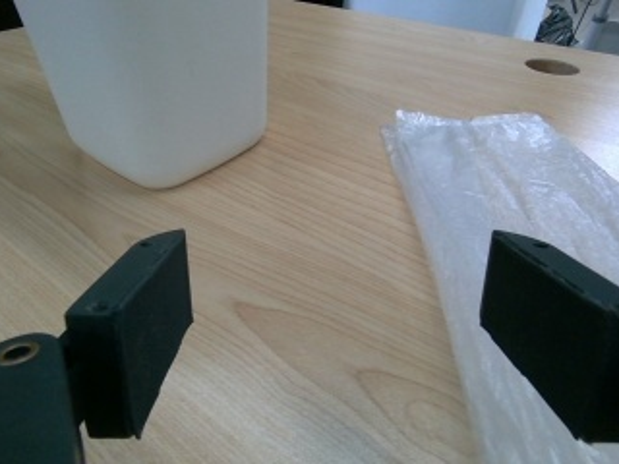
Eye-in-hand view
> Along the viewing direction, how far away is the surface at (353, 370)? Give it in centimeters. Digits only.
15.0
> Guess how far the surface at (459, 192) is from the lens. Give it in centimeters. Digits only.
23.8
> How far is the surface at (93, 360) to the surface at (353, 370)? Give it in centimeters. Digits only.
10.3
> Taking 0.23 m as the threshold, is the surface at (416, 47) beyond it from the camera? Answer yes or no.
yes
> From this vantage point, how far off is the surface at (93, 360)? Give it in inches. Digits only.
2.6
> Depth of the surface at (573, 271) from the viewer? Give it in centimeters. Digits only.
7.9
